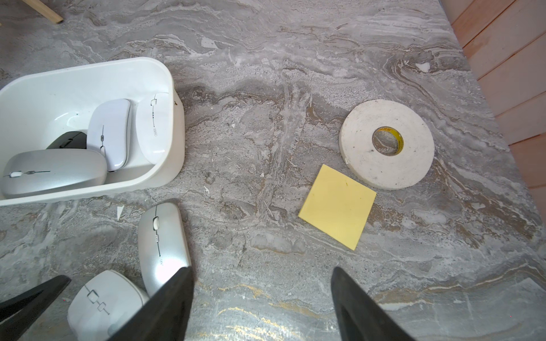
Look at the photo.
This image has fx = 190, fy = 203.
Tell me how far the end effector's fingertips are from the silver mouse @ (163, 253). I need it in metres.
About 0.182 m straight-line.
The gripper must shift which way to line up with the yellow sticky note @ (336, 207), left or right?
For the yellow sticky note @ (336, 207), it's right.
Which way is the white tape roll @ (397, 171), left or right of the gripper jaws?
My answer: right.
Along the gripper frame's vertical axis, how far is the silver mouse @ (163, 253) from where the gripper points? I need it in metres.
The gripper's vertical error to the silver mouse @ (163, 253), expressed in its own frame, is 0.098 m down.
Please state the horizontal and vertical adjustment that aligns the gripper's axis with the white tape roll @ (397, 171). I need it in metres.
The in-plane displacement from the gripper axis to the white tape roll @ (397, 171) amounts to 0.178 m right and 0.029 m down.
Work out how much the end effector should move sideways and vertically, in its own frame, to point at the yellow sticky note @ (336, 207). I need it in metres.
Move the gripper 0.094 m right and 0.065 m down.
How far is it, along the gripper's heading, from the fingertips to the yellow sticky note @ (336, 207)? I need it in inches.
Roughly 5.4 in.
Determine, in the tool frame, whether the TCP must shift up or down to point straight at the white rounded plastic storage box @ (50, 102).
You'd move up.
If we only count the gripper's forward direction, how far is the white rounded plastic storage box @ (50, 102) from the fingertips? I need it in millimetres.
Approximately 234 mm.
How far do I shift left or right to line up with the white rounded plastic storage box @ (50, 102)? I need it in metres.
Estimate: 0.324 m left.
